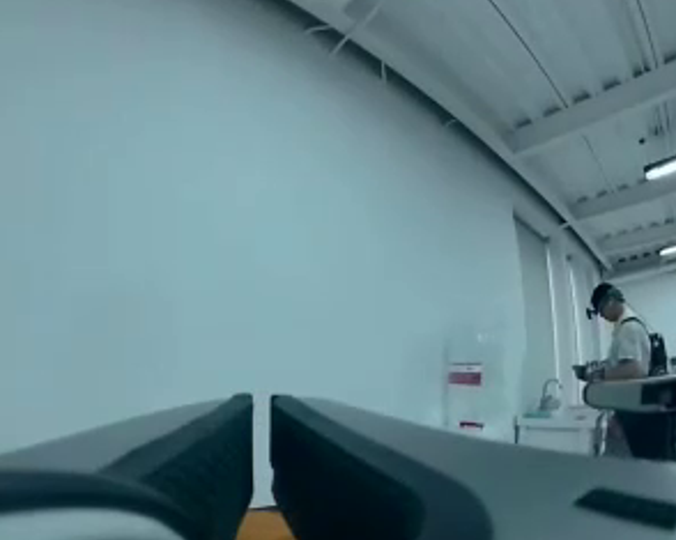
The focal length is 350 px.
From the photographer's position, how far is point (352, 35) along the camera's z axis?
1.490 meters

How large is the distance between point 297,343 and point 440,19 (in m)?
1.742

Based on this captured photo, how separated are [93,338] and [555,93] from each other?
2.821 metres

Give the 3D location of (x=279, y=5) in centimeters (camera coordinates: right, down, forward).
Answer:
(-22.6, -126.3, 136.3)

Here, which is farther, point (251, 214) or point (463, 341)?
point (463, 341)

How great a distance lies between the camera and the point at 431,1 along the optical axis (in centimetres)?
145.9

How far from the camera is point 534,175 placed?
278.9 cm

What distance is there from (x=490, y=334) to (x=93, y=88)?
6.179 feet

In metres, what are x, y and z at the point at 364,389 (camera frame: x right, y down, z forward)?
(0.105, 0.439, 1.287)

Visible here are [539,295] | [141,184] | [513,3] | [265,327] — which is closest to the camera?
[141,184]

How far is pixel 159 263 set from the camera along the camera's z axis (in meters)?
0.845

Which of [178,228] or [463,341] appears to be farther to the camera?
[463,341]

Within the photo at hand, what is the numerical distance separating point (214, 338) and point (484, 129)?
2.180 m

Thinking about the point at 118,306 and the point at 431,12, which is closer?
the point at 118,306

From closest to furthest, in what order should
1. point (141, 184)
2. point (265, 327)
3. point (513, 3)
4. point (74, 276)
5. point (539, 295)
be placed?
1. point (74, 276)
2. point (141, 184)
3. point (265, 327)
4. point (513, 3)
5. point (539, 295)

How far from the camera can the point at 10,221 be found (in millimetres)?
587

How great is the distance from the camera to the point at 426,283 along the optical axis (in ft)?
5.450

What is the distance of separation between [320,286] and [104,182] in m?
0.773

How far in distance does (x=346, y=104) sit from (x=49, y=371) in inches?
60.46

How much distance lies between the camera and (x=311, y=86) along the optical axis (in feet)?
4.554

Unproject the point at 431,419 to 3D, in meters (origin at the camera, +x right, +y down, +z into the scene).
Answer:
(0.424, 0.660, 1.535)

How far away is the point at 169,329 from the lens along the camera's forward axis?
84.1 cm

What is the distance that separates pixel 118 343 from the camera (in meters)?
0.744
